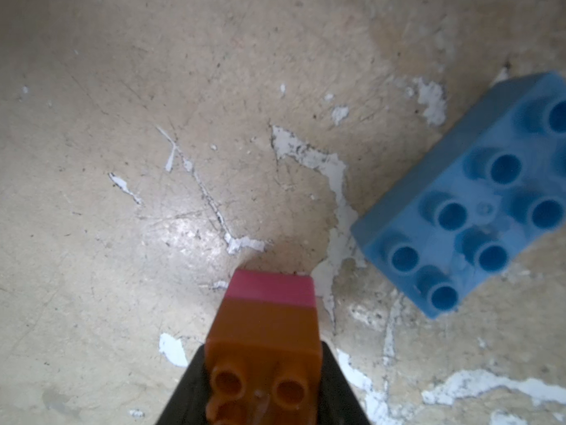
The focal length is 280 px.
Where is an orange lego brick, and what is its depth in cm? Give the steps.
Pixel: (264, 350)
Endpoints: (205, 357), (321, 362)
Size in pixels = √((321 − 205)² + (362 − 357)²) = 116 px
Physical size ≈ 3.1 cm
Depth = focal length × physical size ÷ size in pixels = 280 × 3.1 ÷ 116 = 7.5 cm
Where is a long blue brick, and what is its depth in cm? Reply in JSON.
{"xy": [530, 152], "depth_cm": 7.3}
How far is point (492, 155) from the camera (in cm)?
7.1
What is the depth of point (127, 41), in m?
0.098
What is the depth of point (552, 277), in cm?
9.8
